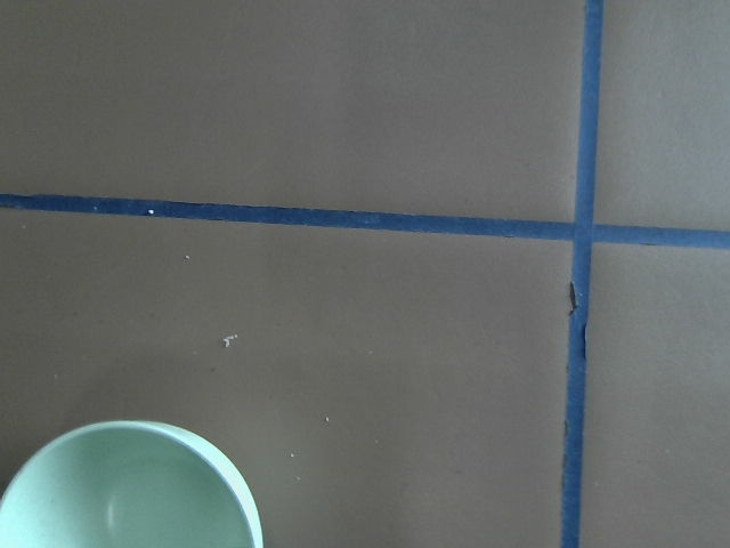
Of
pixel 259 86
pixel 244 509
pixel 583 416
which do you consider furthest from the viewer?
pixel 259 86

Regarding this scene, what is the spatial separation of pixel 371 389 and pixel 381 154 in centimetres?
13.5

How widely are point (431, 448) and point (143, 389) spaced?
0.560 feet

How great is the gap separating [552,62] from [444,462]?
0.234 meters

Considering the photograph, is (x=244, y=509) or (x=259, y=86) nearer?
(x=244, y=509)

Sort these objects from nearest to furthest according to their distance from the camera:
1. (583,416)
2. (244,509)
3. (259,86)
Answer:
(244,509)
(583,416)
(259,86)

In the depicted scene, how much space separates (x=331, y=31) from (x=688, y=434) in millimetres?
303

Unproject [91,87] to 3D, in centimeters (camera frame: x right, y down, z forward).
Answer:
(-16.6, -11.2, 31.9)

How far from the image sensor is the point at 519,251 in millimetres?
297

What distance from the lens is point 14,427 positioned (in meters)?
0.314

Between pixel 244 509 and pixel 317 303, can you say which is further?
pixel 317 303

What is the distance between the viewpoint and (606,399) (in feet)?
0.952

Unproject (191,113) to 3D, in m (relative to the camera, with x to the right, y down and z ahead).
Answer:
(-0.104, -0.094, 0.314)

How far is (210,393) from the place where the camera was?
30.6cm

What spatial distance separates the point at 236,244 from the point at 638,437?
0.249 meters

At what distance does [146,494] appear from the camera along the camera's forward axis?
0.988 feet

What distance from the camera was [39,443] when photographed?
31.3cm

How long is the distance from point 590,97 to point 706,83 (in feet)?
0.210

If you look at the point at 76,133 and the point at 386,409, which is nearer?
the point at 386,409

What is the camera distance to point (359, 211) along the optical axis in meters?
0.304

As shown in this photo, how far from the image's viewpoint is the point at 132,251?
313 millimetres

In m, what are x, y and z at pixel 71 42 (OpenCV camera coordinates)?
(-0.180, -0.140, 0.321)

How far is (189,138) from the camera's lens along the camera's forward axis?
313 millimetres
